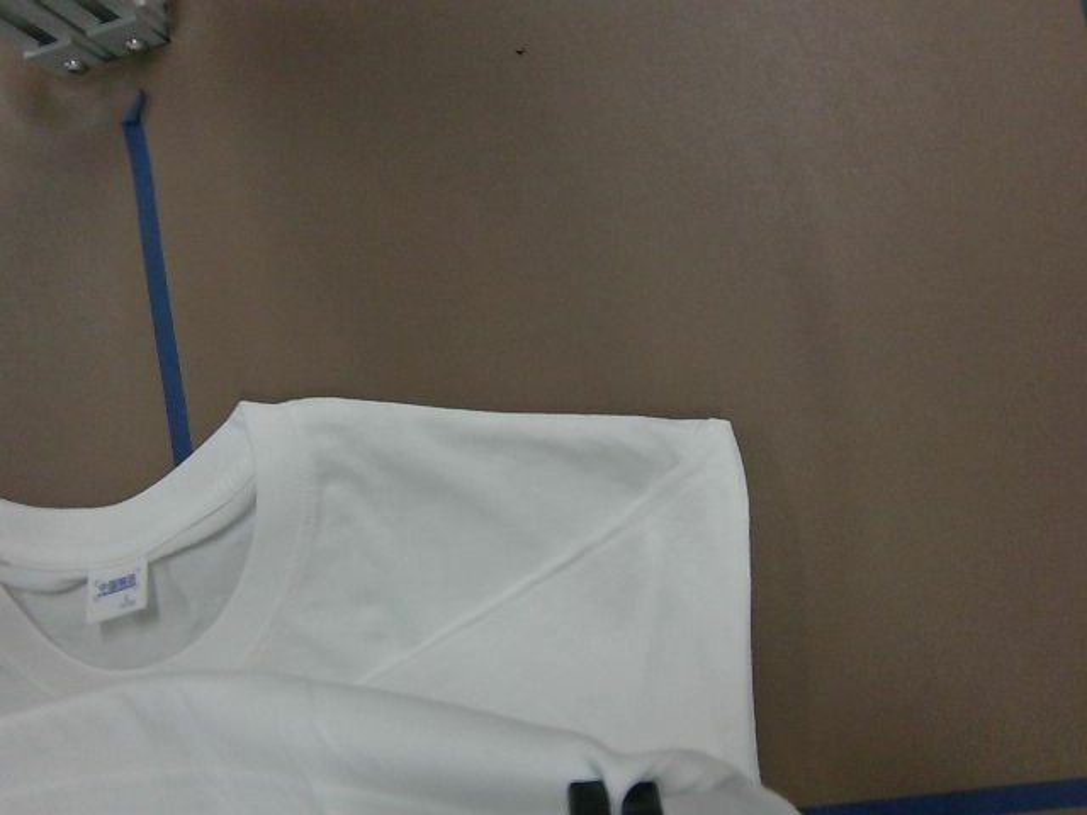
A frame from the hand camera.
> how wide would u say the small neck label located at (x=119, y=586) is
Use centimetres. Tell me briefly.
The small neck label located at (x=119, y=586): about 2.1 centimetres.
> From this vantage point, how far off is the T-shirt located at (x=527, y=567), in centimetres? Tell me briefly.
Roughly 31.8 centimetres.
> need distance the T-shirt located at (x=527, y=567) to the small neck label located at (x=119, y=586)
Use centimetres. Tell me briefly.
About 18.9 centimetres, straight-line.
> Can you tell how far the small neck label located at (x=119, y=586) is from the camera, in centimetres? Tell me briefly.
Somewhere near 35.5 centimetres.
